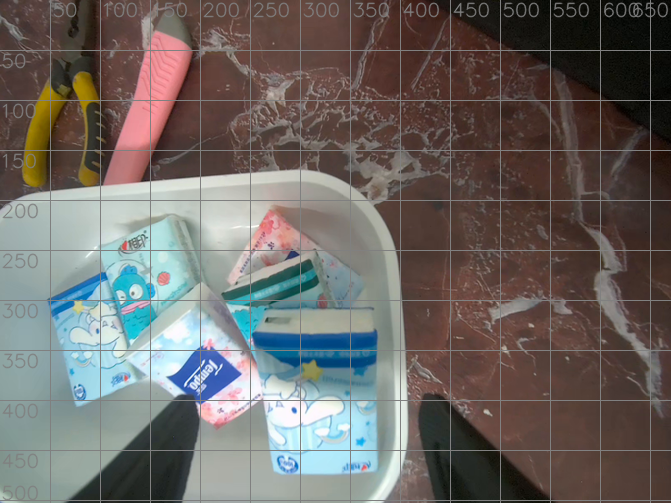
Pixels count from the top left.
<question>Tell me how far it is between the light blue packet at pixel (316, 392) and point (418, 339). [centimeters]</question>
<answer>10.3 cm</answer>
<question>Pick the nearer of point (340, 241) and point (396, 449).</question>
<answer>point (396, 449)</answer>
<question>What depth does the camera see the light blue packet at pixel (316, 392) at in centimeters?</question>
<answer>12.0 cm</answer>
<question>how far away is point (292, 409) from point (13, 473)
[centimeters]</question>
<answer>17.5 cm</answer>
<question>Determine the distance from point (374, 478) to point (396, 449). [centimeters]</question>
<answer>2.0 cm</answer>
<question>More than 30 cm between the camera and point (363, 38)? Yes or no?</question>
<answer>no</answer>
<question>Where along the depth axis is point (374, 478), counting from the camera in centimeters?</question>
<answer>14.1 cm</answer>
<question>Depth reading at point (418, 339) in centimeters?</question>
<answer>20.1 cm</answer>
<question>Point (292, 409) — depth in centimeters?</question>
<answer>12.2 cm</answer>
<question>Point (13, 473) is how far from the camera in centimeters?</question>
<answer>14.4 cm</answer>
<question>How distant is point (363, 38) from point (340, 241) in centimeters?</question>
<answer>14.6 cm</answer>
